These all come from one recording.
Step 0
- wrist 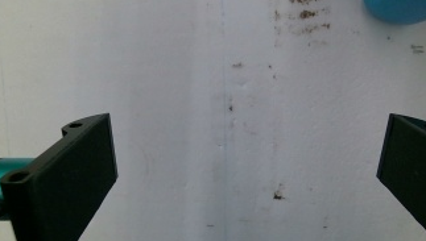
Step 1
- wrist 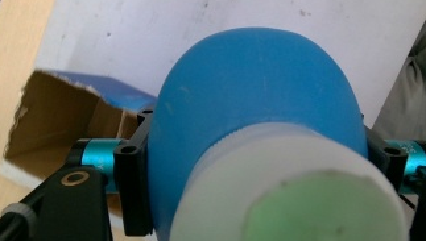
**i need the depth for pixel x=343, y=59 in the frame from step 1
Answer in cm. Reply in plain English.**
Its depth is about 40.6 centimetres.

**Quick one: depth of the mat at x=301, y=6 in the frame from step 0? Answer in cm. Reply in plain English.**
20.1 centimetres or so.

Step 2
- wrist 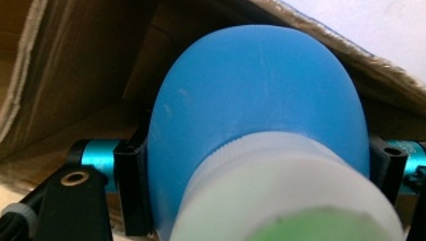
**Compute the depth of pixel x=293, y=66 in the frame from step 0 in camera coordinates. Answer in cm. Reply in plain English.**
The depth is 20.6 centimetres.

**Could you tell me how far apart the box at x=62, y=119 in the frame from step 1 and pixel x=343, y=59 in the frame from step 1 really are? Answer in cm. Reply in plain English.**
About 38.8 centimetres.

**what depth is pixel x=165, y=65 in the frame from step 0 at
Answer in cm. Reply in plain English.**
Estimated at 21.6 centimetres.

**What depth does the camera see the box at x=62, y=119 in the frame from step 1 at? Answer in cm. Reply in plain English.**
Depth: 36.0 centimetres.

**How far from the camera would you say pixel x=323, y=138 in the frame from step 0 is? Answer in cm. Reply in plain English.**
Maybe 20.9 centimetres.

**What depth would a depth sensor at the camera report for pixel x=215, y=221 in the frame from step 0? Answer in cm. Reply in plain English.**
22.5 centimetres, roughly.

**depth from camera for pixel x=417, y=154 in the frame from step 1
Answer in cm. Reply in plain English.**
That's 8.8 centimetres.

